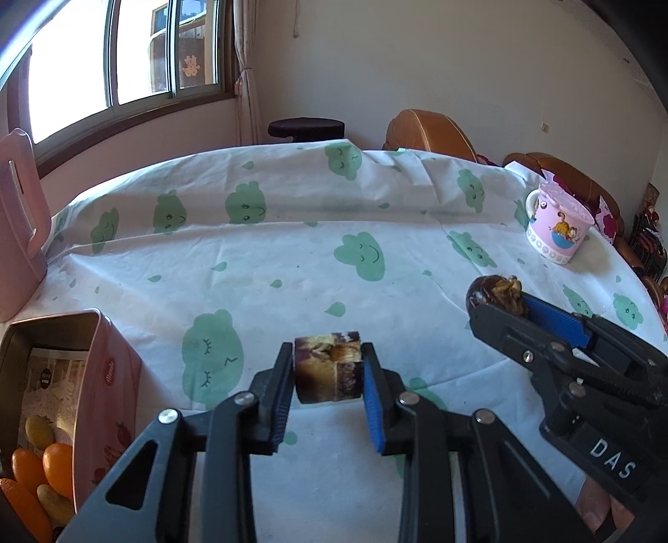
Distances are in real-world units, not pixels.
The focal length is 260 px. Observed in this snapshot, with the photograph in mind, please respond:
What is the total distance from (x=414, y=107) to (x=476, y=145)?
0.701 metres

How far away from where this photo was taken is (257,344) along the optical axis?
152mm

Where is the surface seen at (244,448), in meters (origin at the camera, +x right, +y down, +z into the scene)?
(-0.024, 0.047, 0.060)

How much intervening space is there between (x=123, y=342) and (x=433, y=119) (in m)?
1.463

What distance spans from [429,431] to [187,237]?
0.842 ft

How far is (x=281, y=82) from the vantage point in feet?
5.627

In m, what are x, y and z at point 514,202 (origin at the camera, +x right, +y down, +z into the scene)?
(0.292, -0.130, 0.302)

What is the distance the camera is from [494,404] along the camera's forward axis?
0.123m

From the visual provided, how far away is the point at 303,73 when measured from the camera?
65.09 inches

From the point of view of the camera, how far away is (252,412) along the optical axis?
73 millimetres

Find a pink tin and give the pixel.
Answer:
(107, 401)

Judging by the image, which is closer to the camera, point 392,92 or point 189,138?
point 189,138

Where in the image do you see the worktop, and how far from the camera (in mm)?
(292, 234), 240 mm

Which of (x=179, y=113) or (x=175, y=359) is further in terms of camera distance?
(x=179, y=113)

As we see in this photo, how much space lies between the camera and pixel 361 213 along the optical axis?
10.46 inches

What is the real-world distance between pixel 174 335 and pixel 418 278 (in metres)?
0.192

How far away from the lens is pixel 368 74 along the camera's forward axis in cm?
161.2

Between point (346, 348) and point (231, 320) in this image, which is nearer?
point (346, 348)

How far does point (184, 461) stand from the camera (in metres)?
0.054
